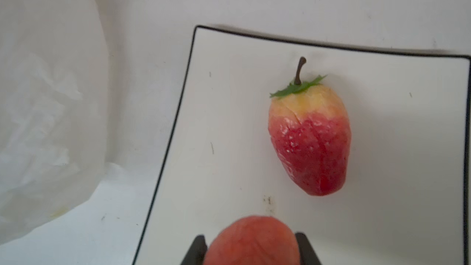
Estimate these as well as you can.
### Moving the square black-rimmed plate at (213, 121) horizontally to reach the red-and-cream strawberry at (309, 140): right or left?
right

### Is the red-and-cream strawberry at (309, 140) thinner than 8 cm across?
yes

